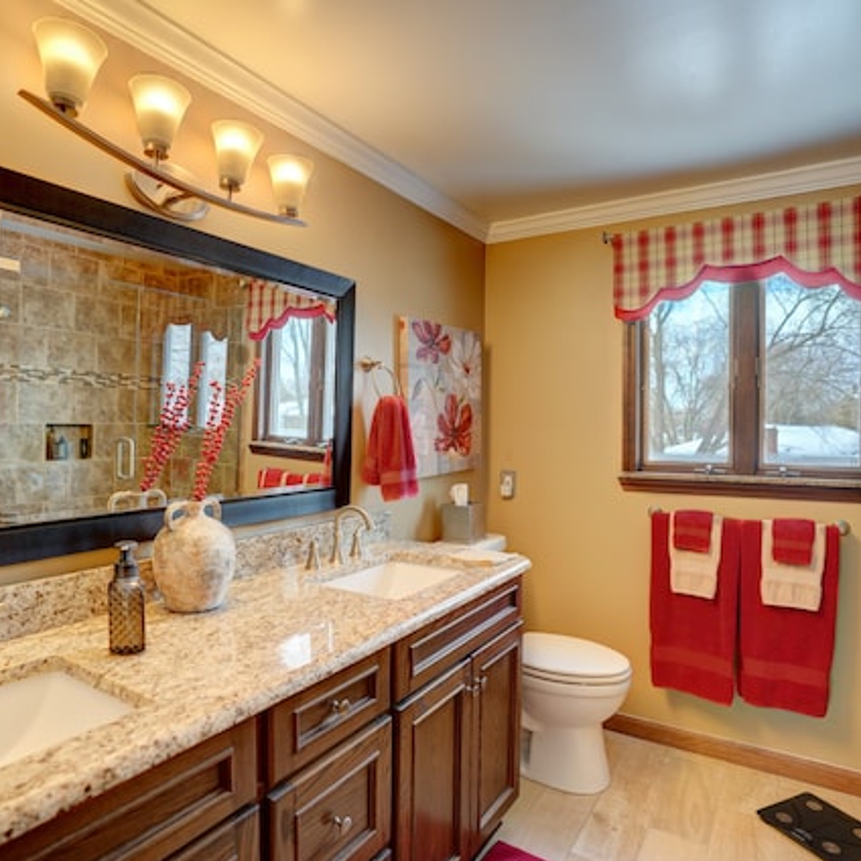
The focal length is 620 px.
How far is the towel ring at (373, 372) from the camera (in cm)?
232.4
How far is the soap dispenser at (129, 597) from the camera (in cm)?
118.5
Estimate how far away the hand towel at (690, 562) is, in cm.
251.6
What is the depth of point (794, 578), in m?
2.34
